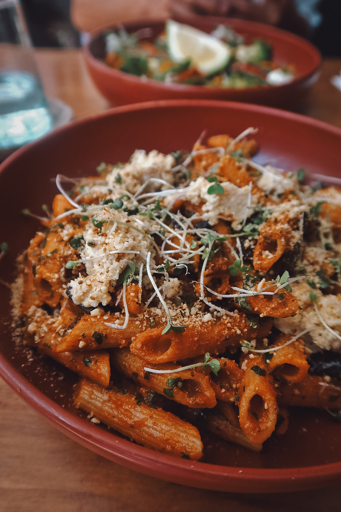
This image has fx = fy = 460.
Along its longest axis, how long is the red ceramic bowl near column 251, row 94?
6.4 in
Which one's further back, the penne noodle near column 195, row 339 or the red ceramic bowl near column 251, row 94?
the red ceramic bowl
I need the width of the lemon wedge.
1.1 in
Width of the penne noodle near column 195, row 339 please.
0.5 in
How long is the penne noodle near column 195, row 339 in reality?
2.3 in
